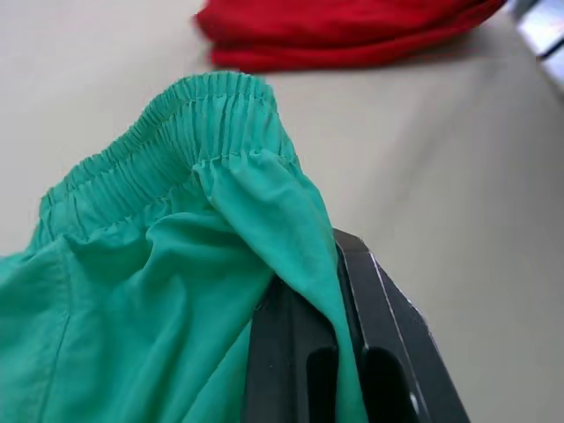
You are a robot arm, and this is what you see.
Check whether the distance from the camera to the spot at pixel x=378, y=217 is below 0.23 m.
yep
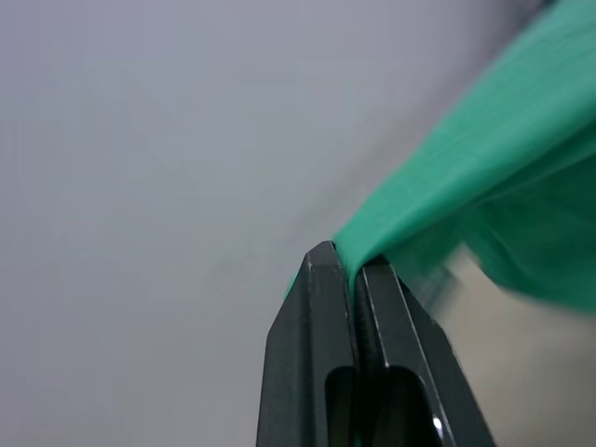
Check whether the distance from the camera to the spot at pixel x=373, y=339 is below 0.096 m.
yep
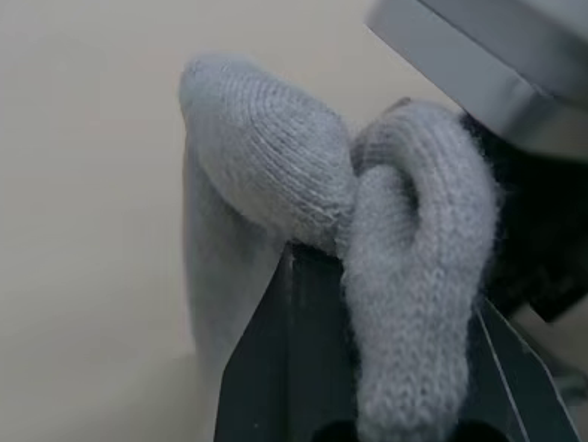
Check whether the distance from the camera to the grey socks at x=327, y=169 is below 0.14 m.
yep
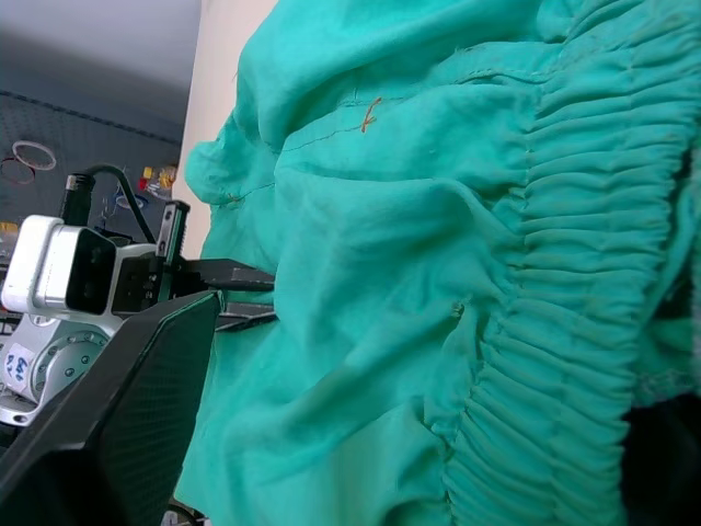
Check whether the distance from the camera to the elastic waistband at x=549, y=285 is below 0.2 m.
yep
